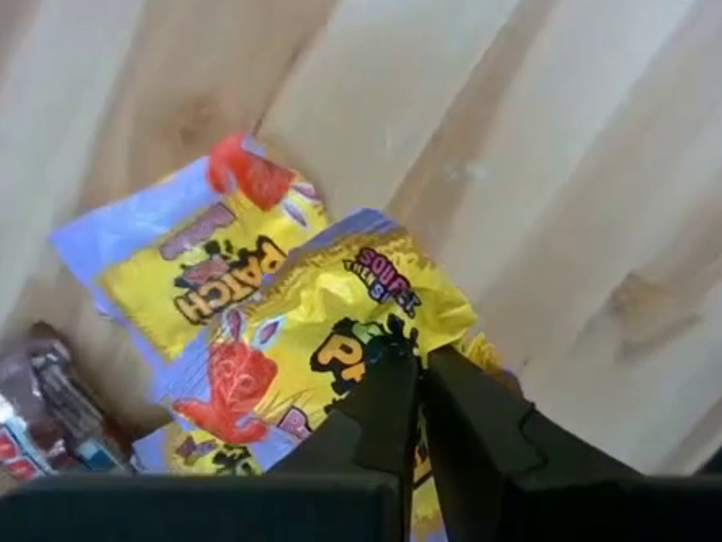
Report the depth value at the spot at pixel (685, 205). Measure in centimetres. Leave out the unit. 18.1
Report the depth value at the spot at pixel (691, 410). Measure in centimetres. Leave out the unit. 22.1
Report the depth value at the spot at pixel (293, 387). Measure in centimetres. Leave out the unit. 10.7
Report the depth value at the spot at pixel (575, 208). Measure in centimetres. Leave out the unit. 17.8
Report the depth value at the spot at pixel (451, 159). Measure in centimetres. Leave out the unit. 16.7
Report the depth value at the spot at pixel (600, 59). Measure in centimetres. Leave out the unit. 15.9
